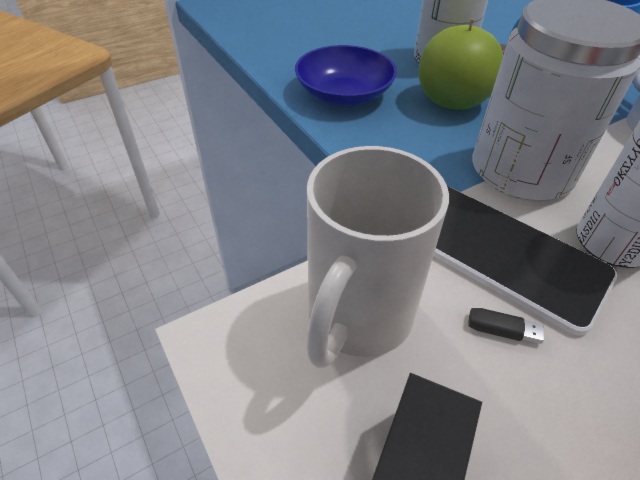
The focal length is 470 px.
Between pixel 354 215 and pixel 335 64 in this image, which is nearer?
pixel 354 215

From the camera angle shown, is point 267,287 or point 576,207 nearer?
point 267,287

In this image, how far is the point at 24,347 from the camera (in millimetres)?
1023

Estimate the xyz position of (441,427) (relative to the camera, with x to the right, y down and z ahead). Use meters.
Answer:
(0.054, 0.083, 0.209)

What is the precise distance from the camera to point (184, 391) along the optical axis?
0.269 m

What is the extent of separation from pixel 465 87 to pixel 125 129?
0.884 meters

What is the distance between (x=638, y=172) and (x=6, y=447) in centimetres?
107.3

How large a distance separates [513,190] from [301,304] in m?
0.195

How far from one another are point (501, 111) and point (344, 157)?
163mm

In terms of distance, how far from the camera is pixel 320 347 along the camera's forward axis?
0.716 feet

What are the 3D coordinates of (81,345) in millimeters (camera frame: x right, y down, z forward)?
(-521, 231, 1027)

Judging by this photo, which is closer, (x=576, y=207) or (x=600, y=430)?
(x=600, y=430)

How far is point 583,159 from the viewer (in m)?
0.350

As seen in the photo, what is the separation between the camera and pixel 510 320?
293 millimetres

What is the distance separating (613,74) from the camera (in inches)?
11.69

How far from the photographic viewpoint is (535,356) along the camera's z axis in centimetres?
28.6

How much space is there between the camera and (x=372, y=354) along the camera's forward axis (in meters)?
0.284
